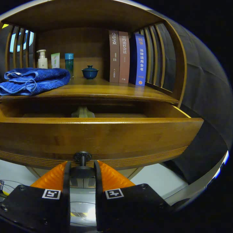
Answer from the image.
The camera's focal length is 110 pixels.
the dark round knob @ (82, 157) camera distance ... 12.5 cm
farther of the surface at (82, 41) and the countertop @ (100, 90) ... the surface at (82, 41)
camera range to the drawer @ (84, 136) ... 12.3 cm
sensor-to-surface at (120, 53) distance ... 33.6 cm
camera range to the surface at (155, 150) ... 17.6 cm
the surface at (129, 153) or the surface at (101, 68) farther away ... the surface at (101, 68)
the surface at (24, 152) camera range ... 10.9 cm
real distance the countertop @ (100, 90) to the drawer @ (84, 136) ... 15.0 cm
